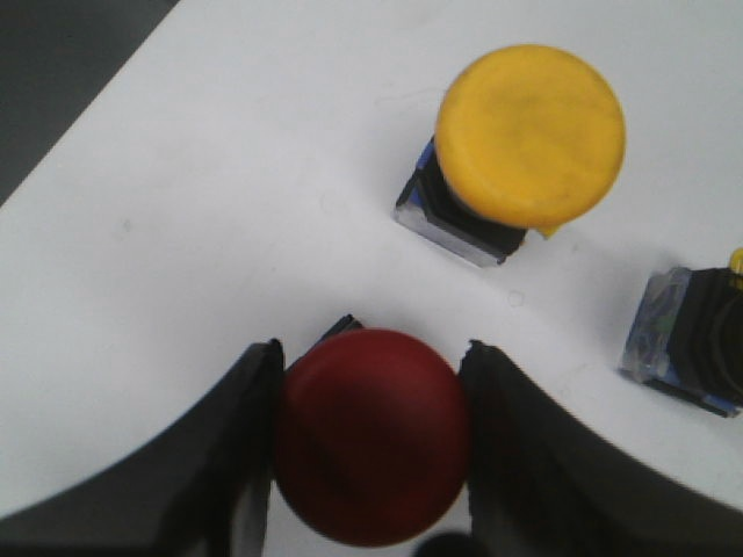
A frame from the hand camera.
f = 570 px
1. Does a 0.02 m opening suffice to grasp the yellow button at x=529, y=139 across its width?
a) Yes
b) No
b) No
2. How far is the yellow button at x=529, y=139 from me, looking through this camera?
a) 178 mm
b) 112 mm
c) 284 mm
b) 112 mm
